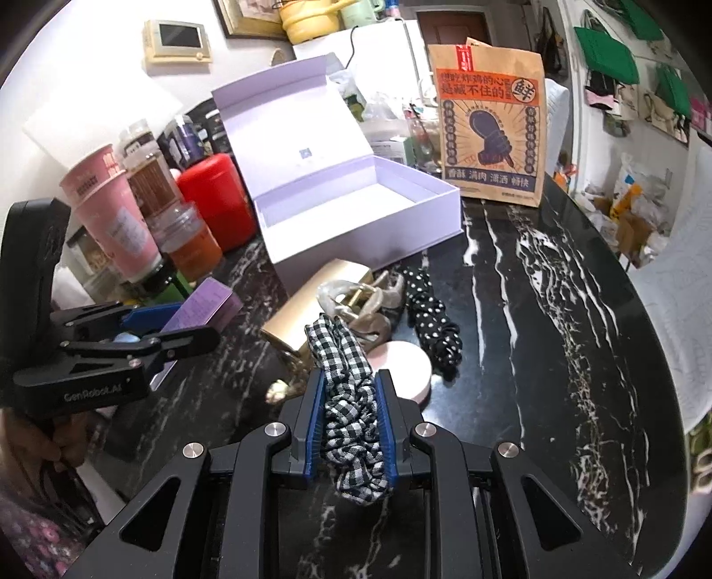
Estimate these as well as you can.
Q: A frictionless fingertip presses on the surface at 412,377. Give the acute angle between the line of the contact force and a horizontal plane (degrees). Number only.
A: 89
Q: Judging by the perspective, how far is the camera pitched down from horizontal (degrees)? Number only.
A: 41
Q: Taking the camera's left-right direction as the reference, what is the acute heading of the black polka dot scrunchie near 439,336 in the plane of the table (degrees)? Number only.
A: 82
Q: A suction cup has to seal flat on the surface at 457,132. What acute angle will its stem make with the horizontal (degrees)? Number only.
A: 3
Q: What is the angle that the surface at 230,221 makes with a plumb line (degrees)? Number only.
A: 1
